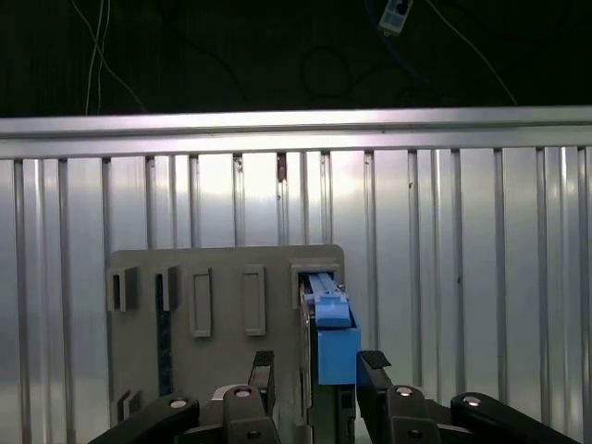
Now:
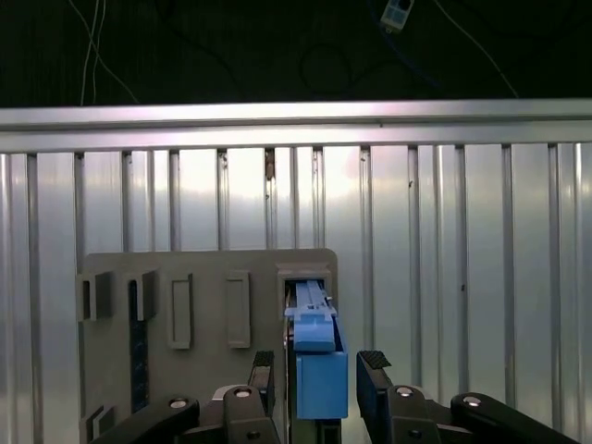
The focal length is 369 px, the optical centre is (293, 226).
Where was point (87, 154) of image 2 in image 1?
[113, 158]
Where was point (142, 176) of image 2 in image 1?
[164, 179]
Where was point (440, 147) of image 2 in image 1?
[438, 151]
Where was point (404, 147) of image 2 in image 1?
[405, 151]
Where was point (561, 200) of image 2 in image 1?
[548, 200]
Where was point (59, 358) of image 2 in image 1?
[89, 347]
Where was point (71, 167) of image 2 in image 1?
[99, 171]
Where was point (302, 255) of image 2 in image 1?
[312, 251]
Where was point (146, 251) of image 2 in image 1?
[169, 247]
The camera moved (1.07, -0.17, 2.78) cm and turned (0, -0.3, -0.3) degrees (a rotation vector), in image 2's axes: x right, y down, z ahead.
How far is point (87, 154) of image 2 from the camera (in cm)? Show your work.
Match in image 1: (113, 158)
Lens distortion: small
Corrected for the turn = (113, 158) rotated by (0, 0.3, 0.3) degrees = (116, 157)
Disparity in x = 116 - 87 = 29 px
Pixels from centre = 116 - 293 = -177 px
Depth = (focal length * move right - pixels from centre * move ahead) / disparity = (369 * 1.07 - (-177) * 2.78) / 29 = (394.83 - (-492.06)) / 29 = 886.89 / 29 = 30.6 cm
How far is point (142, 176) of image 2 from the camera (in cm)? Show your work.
Match in image 1: (164, 179)
Lens distortion: small
Corrected for the turn = (164, 179) rotated by (0, 0.3, 0.3) degrees = (166, 178)
Disparity in x = 166 - 142 = 24 px
Pixels from centre = 166 - 293 = -127 px
Depth = (focal length * move right - pixels from centre * move ahead) / disparity = (369 * 1.07 - (-127) * 2.78) / 24 = (394.83 - (-353.06)) / 24 = 747.89 / 24 = 31.2 cm
